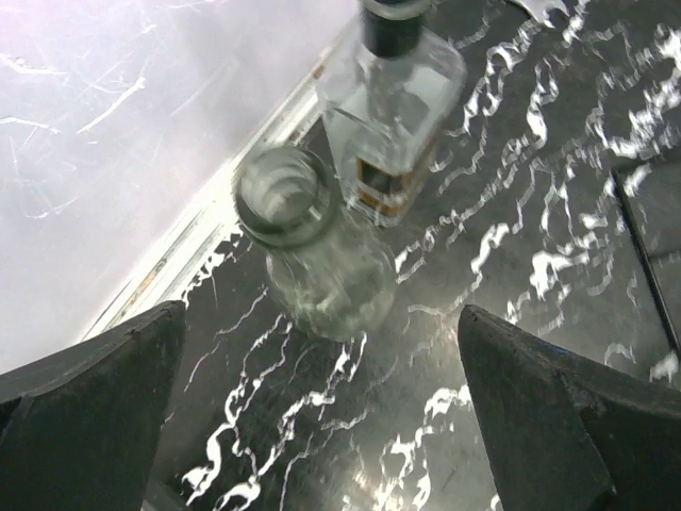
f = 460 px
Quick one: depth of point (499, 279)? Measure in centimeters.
Estimated at 41.5 centimeters.
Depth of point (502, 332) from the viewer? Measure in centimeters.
Depth: 11.6 centimeters.
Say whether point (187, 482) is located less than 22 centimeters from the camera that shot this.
No.
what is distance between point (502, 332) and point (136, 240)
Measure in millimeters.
Close to 402 millimeters.
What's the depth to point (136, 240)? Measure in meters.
0.438 meters from the camera.
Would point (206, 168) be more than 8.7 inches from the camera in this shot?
Yes.
